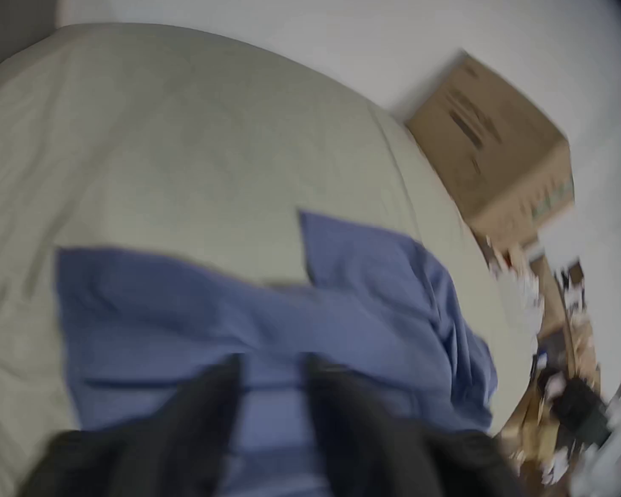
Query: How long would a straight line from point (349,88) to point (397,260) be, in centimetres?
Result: about 86.0 cm
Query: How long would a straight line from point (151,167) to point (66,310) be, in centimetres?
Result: about 16.3 cm
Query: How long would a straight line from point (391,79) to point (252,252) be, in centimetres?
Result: about 104.3 cm
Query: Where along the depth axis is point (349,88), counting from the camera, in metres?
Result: about 0.868 m
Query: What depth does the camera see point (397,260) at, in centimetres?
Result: about 34.3 cm
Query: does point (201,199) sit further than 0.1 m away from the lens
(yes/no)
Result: yes
